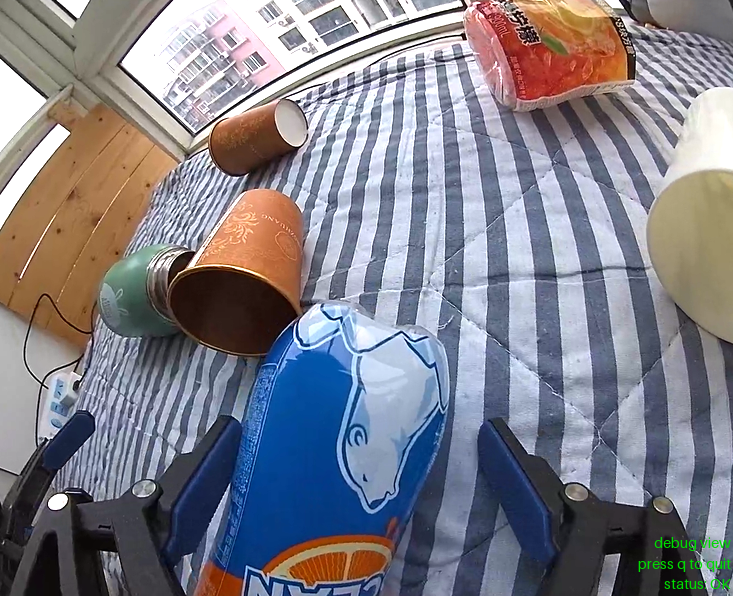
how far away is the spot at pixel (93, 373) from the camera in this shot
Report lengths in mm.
That's 337 millimeters.
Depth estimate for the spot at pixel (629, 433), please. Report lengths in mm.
Roughly 84 millimeters.
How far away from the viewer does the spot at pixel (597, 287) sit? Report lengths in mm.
Estimated at 116 millimeters.
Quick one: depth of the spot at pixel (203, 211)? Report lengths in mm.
The camera is 363 millimeters from the spot at pixel (203, 211).
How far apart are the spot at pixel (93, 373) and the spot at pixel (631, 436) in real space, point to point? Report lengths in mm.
The distance is about 529 millimeters.
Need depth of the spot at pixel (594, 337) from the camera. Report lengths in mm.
That's 108 millimeters.
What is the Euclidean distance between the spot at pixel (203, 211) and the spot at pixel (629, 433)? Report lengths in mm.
427 millimeters or so.
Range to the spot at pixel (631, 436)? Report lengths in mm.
The spot at pixel (631, 436) sits about 83 millimeters away.
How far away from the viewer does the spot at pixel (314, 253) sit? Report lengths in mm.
Maybe 211 millimeters.
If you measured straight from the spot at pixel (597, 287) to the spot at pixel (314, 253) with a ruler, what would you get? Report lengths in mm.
161 millimeters
